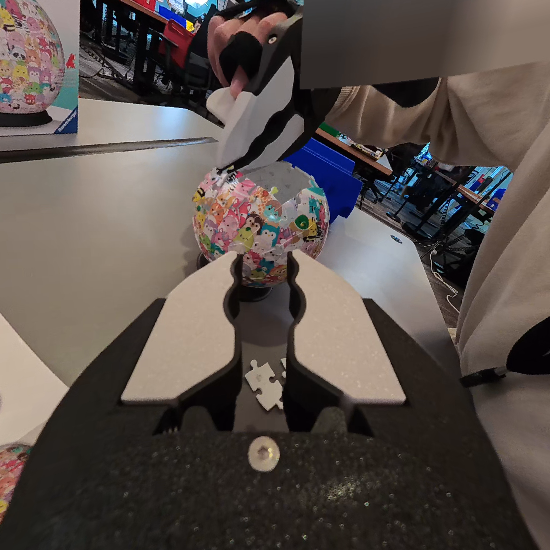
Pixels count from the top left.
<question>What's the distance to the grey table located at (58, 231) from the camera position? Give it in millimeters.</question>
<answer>225 millimeters from the camera.</answer>
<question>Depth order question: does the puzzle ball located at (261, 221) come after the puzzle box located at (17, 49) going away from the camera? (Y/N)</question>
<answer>N</answer>
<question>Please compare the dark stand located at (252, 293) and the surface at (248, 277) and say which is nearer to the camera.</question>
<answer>The surface at (248, 277) is closer.</answer>
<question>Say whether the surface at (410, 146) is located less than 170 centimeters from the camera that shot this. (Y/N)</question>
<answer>N</answer>
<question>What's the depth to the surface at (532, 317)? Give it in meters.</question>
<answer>The surface at (532, 317) sits about 0.233 meters away.</answer>
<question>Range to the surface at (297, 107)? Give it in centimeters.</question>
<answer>22.4 centimeters.</answer>
